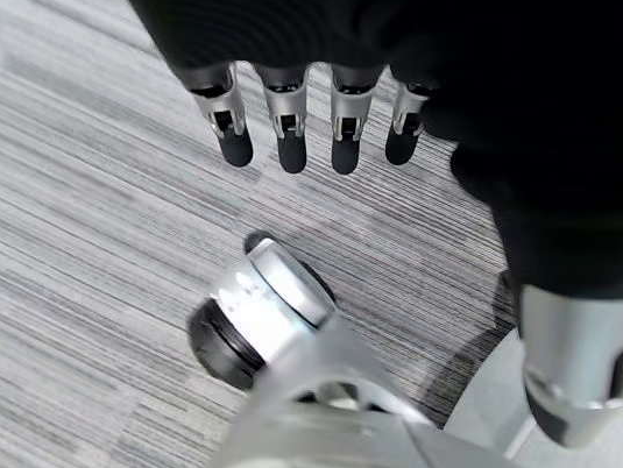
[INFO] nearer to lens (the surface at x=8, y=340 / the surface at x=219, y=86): surface at x=219, y=86
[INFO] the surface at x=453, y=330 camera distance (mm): 549
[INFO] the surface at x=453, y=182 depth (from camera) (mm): 573
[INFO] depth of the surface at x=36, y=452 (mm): 596
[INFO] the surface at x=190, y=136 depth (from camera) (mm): 622
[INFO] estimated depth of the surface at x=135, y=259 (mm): 612
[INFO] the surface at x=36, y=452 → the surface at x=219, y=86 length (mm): 730
